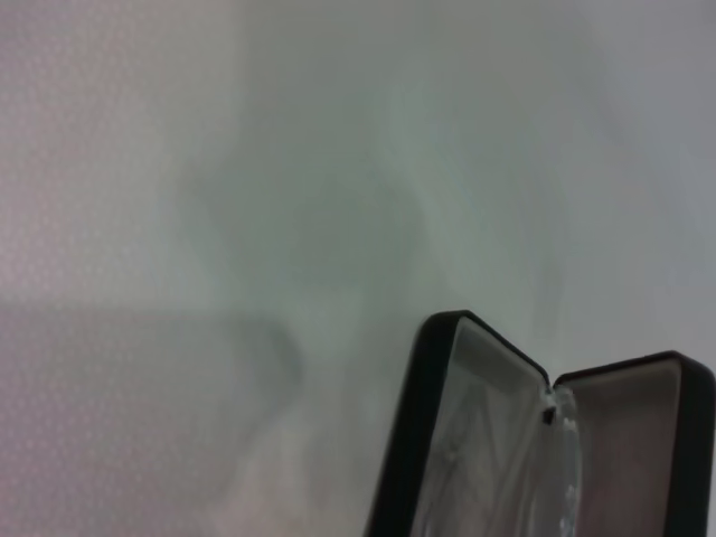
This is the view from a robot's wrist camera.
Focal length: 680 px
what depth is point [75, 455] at Around 138 mm.
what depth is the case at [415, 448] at Around 204 mm.
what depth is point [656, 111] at Around 396 mm.
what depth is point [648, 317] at Around 364 mm.
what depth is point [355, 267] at Around 204 mm.
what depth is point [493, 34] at Around 272 mm.
